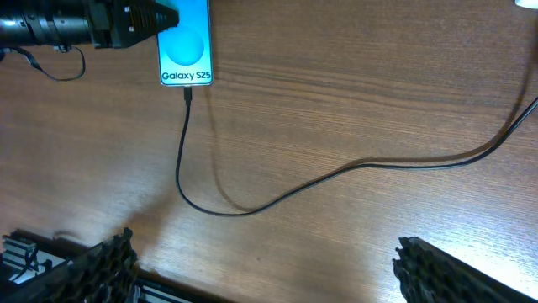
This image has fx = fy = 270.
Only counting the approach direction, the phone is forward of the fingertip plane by 12.5 inches.
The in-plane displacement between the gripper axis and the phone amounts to 4.4 inches left and 1.2 inches up.
